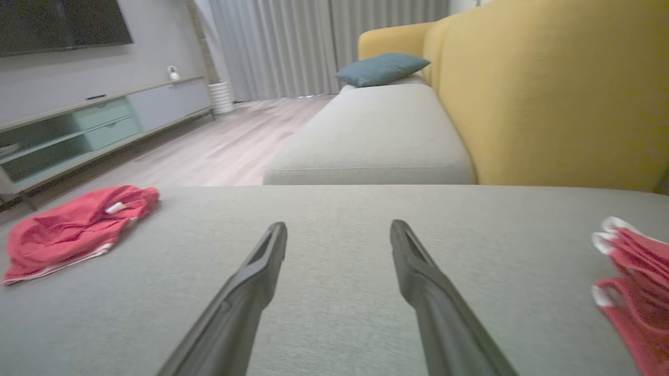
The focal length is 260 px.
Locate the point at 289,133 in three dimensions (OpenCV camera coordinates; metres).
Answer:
(-0.382, -0.640, 2.188)

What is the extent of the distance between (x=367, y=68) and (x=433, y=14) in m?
2.177

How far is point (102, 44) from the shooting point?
2.079m

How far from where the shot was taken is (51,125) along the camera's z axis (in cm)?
167.8

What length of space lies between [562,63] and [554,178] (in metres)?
0.206

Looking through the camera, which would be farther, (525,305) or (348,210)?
(348,210)

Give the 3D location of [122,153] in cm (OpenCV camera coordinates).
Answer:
(-200.1, -52.7, 237.2)

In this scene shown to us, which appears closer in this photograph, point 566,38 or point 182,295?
point 182,295

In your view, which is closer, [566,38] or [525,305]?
[525,305]

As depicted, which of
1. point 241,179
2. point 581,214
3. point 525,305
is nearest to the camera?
point 525,305

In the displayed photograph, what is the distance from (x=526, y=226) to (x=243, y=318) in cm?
36.4

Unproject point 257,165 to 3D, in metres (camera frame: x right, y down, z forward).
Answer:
(-0.498, -0.279, 1.655)

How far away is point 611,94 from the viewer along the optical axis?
39.2 cm

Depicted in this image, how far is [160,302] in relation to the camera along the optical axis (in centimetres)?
29.1

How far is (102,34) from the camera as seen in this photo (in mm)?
2076

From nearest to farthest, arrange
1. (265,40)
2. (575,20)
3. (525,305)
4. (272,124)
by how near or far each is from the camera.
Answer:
(525,305) < (575,20) < (272,124) < (265,40)

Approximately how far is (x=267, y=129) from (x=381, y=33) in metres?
1.448

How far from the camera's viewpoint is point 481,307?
0.233m

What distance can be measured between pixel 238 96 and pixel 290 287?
14.588ft

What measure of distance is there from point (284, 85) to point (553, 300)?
4.141 m

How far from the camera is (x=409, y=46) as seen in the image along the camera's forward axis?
2.407m

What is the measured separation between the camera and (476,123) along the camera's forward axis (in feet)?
2.141

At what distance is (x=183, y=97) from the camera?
8.542ft
